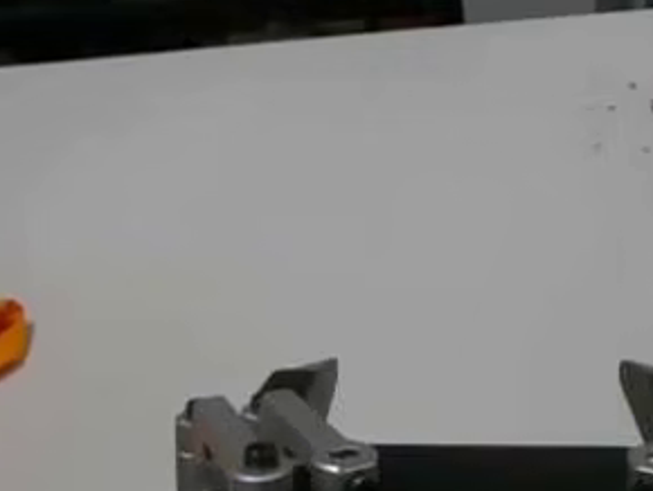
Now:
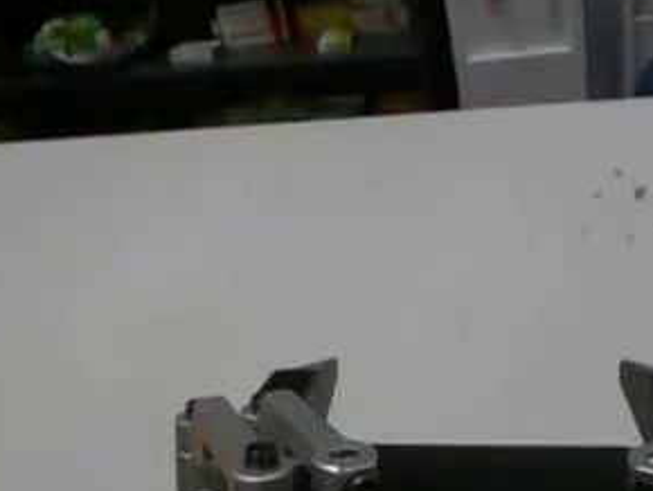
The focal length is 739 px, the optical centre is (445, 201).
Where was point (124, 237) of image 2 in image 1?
[123, 160]
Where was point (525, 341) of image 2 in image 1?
[536, 258]
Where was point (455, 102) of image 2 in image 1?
[461, 20]
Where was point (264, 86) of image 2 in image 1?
[264, 11]
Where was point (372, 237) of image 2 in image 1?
[377, 156]
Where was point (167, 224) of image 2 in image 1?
[166, 146]
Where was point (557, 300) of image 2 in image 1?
[569, 217]
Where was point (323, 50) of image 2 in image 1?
out of view
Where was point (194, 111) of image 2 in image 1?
[194, 38]
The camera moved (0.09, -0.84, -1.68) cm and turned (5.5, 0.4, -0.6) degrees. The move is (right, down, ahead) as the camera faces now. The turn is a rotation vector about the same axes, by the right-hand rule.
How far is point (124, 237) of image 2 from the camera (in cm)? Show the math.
In image 1: (123, 160)
Lens distortion: small
With the camera's turn undone = (123, 160) rotated by (-5.5, -0.4, 0.6) degrees = (117, 228)
Disparity in y = 228 − 237 = -9 px, too small to triangulate
Depth by eye ≈ 57.9 cm
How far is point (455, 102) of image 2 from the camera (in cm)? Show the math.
In image 1: (461, 20)
Lens distortion: small
With the camera's turn undone = (461, 20) rotated by (-5.5, -0.4, 0.6) degrees = (457, 94)
Disparity in y = 94 − 102 = -8 px, too small to triangulate
Depth by eye ≈ 197.2 cm
